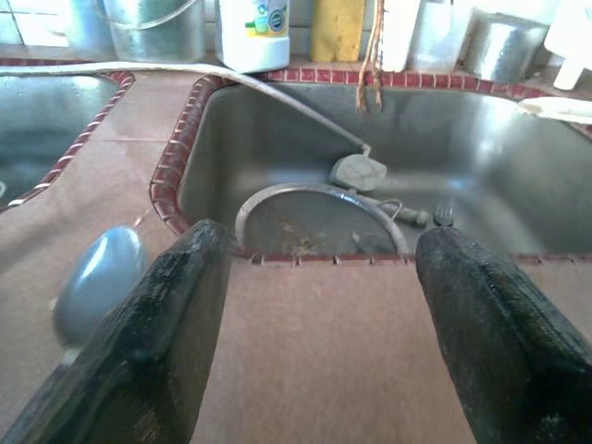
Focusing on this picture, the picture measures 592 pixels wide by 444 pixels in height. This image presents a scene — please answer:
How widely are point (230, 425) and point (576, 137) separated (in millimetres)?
435

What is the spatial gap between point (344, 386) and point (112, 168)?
0.673 ft

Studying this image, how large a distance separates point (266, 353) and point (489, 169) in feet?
1.469

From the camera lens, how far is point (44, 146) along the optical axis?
470 millimetres

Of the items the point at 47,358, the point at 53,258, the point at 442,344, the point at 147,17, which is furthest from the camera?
the point at 147,17

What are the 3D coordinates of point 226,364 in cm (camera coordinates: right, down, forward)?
(-2.7, 5.7, 14.4)

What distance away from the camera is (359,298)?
17.3 cm

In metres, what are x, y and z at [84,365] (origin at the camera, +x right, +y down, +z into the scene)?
(-0.032, 0.022, 0.056)

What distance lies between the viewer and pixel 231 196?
18.32 inches

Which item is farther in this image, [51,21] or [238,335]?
[51,21]

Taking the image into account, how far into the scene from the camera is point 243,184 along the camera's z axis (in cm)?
48.8

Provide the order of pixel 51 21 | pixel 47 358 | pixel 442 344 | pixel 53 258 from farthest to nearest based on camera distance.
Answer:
1. pixel 51 21
2. pixel 53 258
3. pixel 47 358
4. pixel 442 344

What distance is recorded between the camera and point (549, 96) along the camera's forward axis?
1.445 feet

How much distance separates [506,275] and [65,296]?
15.8 cm

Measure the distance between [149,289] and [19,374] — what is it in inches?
4.34

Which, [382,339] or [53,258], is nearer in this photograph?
[382,339]

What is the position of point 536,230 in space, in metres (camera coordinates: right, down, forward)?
(0.276, 0.015, 0.423)

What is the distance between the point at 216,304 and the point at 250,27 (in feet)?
1.269

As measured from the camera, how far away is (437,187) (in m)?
0.524

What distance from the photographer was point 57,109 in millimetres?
445

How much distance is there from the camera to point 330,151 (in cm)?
49.7

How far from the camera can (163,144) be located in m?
0.282

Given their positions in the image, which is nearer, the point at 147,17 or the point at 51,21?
the point at 147,17
